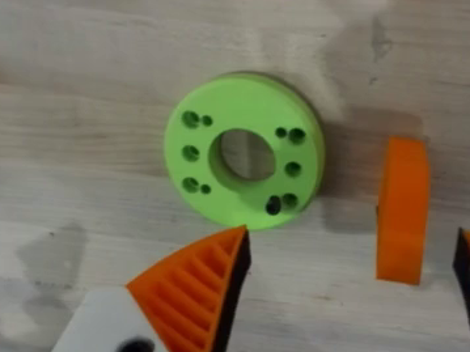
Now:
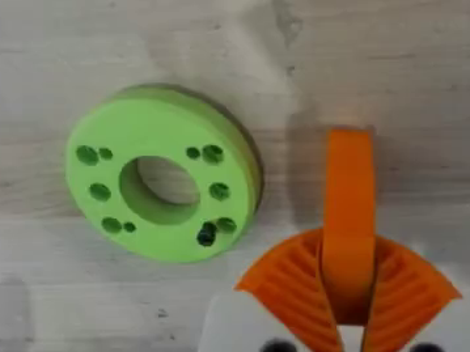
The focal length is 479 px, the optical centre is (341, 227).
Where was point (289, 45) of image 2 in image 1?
[377, 60]
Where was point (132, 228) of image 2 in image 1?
[208, 190]
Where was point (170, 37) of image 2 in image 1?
[282, 36]
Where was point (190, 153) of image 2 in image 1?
[278, 133]
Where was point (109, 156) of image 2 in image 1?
[209, 123]
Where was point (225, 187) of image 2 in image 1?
[298, 167]
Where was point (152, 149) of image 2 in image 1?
[247, 124]
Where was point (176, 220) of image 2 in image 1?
[248, 189]
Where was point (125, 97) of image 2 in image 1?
[236, 76]
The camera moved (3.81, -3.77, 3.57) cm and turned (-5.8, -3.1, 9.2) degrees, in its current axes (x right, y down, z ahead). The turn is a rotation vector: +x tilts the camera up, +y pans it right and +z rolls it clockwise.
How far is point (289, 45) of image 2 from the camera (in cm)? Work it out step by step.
In image 1: (377, 60)
Lens distortion: small
Corrected for the turn = (377, 60) rotated by (5.8, 3.1, -9.2) degrees = (373, -3)
Disparity in x = 373 - 289 = 84 px
Pixels from centre = 373 - 341 = 32 px
Depth = (focal length * move right - pixels from centre * move ahead) / disparity = (479 * 3.81 - 32 * 3.57) / 84 = (1824.99 - 114.24) / 84 = 1710.75 / 84 = 20.4 cm
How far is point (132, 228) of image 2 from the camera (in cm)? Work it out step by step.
In image 1: (208, 190)
Lens distortion: small
Corrected for the turn = (208, 190) rotated by (5.8, 3.1, -9.2) degrees = (226, 161)
Disparity in x = 226 - 132 = 94 px
Pixels from centre = 226 - 341 = -115 px
Depth = (focal length * move right - pixels from centre * move ahead) / disparity = (479 * 3.81 - (-115) * 3.57) / 94 = (1824.99 - (-410.55)) / 94 = 2235.54 / 94 = 23.8 cm
